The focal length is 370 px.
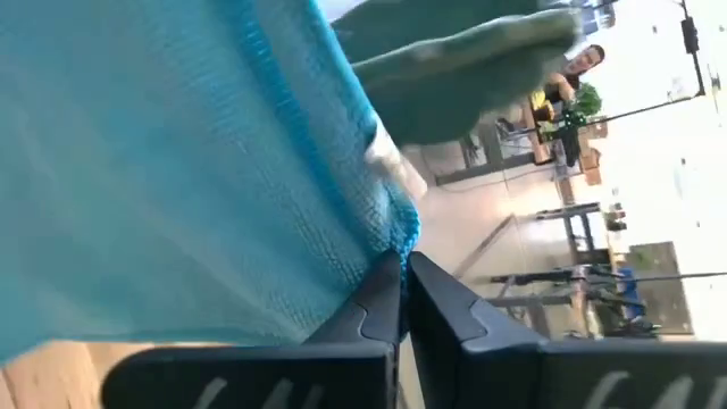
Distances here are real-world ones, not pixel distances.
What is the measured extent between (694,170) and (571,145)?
3.864ft

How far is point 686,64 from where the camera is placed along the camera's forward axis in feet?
10.923

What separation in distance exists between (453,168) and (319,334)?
3422mm

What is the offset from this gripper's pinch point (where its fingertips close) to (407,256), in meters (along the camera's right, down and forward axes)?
(0.000, -0.005, -0.007)

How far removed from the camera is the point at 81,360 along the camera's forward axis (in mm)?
278

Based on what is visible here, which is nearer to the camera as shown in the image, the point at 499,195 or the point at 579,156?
the point at 579,156

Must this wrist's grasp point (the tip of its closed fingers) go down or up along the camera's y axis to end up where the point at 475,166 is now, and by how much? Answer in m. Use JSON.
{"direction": "up", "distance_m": 0.400}

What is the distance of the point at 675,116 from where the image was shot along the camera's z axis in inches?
136.70

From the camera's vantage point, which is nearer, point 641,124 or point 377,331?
point 377,331

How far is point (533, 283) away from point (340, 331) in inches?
165.26

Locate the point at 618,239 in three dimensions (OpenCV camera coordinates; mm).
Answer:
(2679, 353, 3910)

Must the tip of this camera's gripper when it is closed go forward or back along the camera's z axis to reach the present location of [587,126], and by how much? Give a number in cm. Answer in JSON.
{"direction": "forward", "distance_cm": 348.4}

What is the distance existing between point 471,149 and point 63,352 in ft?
10.943

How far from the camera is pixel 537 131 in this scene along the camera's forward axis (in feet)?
9.239

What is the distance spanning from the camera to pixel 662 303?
3632 mm

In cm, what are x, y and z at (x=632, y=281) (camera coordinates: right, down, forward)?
(267.3, 75.9, 369.6)

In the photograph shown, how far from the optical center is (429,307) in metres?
0.075

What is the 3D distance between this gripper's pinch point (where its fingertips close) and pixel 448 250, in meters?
2.952

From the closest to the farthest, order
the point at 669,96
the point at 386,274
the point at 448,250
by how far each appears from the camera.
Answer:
the point at 386,274, the point at 448,250, the point at 669,96

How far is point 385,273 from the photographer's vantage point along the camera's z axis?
0.088 meters

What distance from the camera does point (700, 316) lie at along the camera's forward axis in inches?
139.34

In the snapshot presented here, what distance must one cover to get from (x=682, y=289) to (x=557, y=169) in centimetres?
162.9

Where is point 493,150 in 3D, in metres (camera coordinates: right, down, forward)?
(1.107, -0.490, 3.246)

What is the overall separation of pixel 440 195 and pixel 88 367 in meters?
2.876

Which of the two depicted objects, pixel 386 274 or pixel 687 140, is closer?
pixel 386 274

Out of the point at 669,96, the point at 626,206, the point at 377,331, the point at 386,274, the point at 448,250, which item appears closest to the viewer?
the point at 377,331

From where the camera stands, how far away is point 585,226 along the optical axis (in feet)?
13.359
